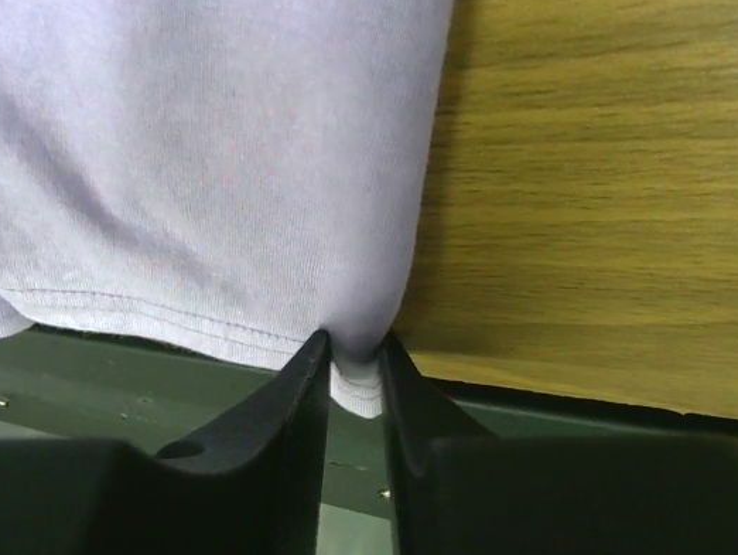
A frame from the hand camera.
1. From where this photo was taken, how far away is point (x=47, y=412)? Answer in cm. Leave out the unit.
32.5
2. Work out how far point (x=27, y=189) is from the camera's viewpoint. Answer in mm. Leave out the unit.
125
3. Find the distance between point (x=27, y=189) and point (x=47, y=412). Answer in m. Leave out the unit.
0.249
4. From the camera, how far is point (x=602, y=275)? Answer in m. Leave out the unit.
0.106
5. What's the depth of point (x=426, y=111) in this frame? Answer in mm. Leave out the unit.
89
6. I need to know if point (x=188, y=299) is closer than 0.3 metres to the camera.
yep
